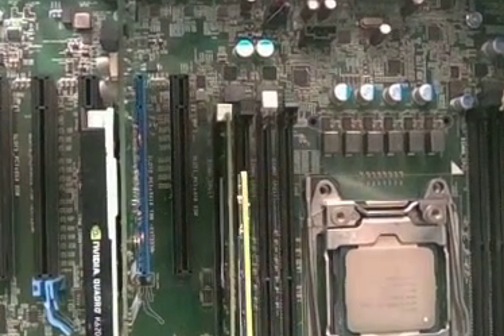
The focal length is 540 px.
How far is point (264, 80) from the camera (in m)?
0.251
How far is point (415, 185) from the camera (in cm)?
25.7
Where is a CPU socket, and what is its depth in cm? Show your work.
Location: (386, 288)
Opposite edges: (305, 288), (460, 279)
Span in pixels = sqrt((460 - 305)^2 + (288 - 279)^2) = 155 px
Actual span ≈ 7.5 cm
Distance from the camera = focal length * actual span / span in pixels = 540 * 7.5 / 155 = 26.1 cm
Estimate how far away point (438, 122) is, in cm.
25.8
